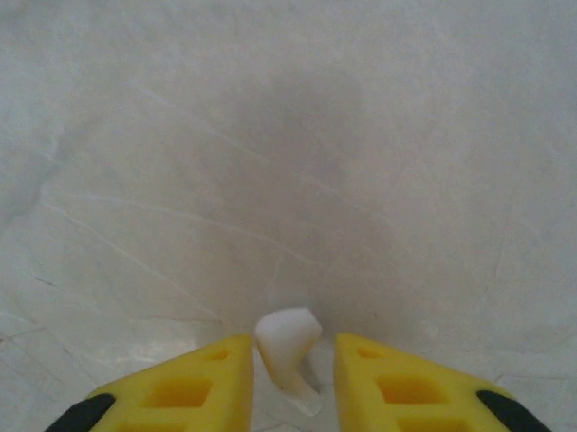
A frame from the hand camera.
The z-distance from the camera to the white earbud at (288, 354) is 10 centimeters.
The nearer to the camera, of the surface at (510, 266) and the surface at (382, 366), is the surface at (382, 366).
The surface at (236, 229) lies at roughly 9 centimeters from the camera.
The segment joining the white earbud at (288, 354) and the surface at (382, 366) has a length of 3 centimeters.
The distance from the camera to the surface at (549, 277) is 9 centimeters.
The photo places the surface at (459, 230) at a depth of 9 centimeters.
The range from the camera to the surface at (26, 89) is 8 centimeters.
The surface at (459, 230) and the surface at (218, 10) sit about 8 centimeters from each other.
